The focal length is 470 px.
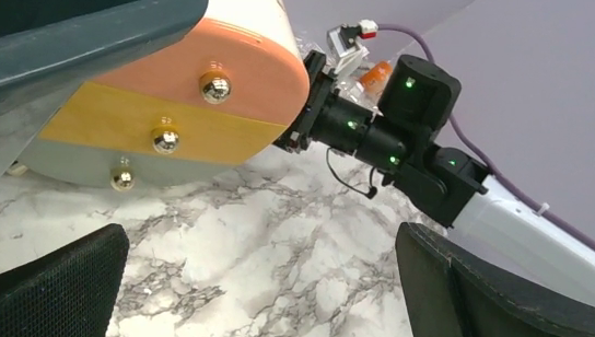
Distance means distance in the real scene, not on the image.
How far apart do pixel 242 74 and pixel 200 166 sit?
0.149 metres

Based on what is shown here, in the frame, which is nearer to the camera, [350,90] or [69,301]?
[69,301]

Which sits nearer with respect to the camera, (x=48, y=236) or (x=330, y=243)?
(x=48, y=236)

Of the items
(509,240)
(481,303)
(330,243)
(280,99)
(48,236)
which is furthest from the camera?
(330,243)

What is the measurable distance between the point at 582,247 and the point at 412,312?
0.399m

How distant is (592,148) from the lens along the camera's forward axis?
809 millimetres

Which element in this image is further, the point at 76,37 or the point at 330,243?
the point at 330,243

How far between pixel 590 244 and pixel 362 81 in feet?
1.793

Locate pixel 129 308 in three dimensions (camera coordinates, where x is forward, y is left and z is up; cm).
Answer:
(43.9, 15.8, -13.1)

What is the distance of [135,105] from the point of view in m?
0.338

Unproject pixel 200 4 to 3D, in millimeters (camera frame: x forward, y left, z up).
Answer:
(143, 30, 50)

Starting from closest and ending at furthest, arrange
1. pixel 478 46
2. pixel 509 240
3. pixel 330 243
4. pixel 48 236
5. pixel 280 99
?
pixel 280 99 → pixel 48 236 → pixel 509 240 → pixel 330 243 → pixel 478 46

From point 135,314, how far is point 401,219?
1.716ft

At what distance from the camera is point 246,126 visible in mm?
409

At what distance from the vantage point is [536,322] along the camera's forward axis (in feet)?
0.241

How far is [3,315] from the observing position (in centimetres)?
8.1

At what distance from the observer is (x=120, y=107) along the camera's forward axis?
0.335 metres

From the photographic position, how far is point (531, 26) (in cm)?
86.2

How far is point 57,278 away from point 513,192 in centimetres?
47.5

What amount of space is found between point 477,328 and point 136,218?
44.2 centimetres

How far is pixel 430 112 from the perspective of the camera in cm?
47.6

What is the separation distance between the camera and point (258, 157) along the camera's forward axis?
653 millimetres

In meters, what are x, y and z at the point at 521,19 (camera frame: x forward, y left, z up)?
(0.872, -0.406, 0.271)
